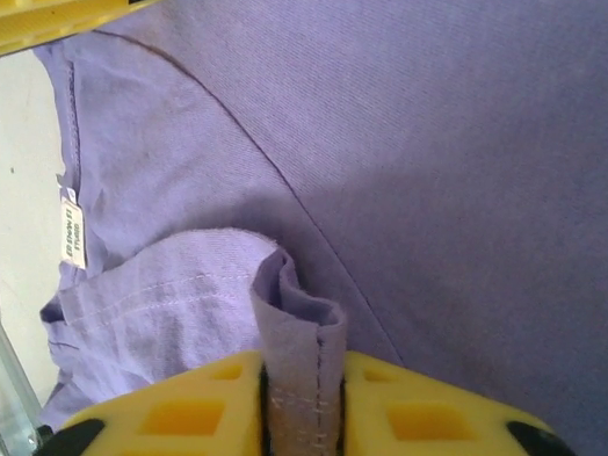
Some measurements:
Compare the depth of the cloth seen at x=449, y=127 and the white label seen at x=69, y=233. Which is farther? the white label
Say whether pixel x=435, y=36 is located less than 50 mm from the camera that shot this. no
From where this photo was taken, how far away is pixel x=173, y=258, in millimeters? 146 mm
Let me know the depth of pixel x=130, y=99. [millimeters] 161 mm
